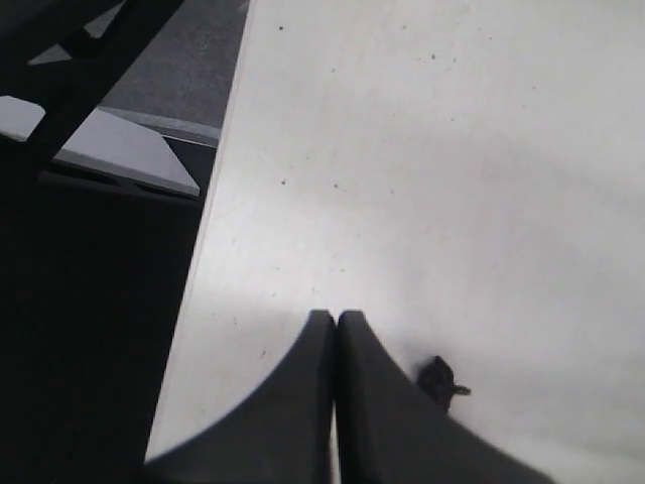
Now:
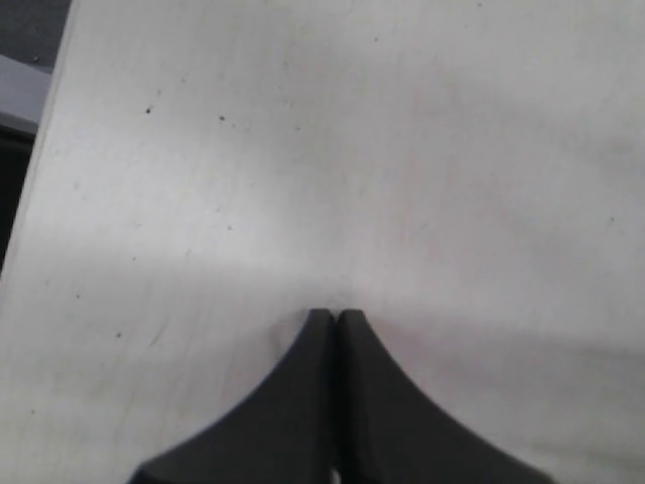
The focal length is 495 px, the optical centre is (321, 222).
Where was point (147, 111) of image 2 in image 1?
[283, 182]
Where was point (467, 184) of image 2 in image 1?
[528, 234]
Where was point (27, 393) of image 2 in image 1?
[200, 396]
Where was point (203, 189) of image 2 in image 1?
[322, 240]
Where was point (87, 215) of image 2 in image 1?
[240, 261]
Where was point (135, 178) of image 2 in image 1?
[274, 233]
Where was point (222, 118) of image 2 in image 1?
[336, 186]
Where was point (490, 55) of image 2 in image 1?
[544, 129]
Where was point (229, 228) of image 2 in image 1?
[342, 270]
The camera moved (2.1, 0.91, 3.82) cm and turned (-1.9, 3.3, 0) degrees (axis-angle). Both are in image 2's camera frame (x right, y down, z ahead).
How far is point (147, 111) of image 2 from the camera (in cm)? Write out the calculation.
In image 1: (283, 182)
Lens distortion: small
Corrected for the turn = (283, 182) rotated by (1.9, -3.3, 0) degrees = (254, 165)
Shift in x = 254 − 147 = 107 px
Pixels from centre = 254 − 321 = -67 px
Depth = (focal length × move right − pixels from centre × move ahead) ÷ shift = (495 × 2.1 − (-67) × 3.82) ÷ 107 = (1039.5 − (-255.94)) ÷ 107 = 1295.44 ÷ 107 = 12.1 cm
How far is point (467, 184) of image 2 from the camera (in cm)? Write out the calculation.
In image 1: (528, 234)
Lens distortion: small
Corrected for the turn = (528, 234) rotated by (1.9, -3.3, 0) degrees = (495, 217)
Shift in y = 217 − 184 = 33 px
Pixels from centre = 217 − 222 = -5 px
Depth = (focal length × move down − pixels from centre × move ahead) ÷ shift = (495 × 0.91 − (-5) × 3.82) ÷ 33 = (450.45 − (-19.1)) ÷ 33 = 469.55 ÷ 33 = 14.2 cm
